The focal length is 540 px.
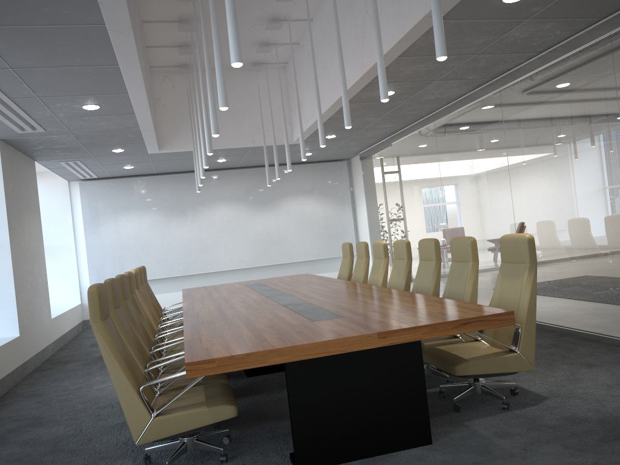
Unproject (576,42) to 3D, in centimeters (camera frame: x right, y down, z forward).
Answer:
(299, -214, 604)

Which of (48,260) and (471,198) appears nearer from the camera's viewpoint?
(471,198)

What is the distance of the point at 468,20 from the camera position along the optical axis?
5222 mm

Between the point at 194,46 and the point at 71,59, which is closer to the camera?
the point at 71,59

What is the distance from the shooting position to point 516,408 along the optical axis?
437 cm

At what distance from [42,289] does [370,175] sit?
742 cm

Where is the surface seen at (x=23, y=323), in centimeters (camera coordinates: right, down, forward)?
(-431, 137, 809)

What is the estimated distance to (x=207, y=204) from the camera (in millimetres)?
13253

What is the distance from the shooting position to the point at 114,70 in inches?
218

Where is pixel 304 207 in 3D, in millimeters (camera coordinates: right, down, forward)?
(-132, -631, 13821)

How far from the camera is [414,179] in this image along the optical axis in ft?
34.5

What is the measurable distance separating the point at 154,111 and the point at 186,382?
20.4 ft

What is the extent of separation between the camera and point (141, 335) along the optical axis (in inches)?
210

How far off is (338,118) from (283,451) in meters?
6.17

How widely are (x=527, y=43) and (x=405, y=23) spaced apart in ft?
5.72

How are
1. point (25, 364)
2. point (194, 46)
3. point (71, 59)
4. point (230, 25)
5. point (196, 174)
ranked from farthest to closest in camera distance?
point (196, 174), point (194, 46), point (25, 364), point (71, 59), point (230, 25)

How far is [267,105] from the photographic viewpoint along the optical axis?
10.6 meters

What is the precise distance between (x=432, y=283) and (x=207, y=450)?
3.19m

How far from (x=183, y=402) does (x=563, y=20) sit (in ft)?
17.0

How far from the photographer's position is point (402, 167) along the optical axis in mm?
11017

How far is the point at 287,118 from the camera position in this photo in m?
10.7

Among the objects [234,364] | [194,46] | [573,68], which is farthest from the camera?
[194,46]
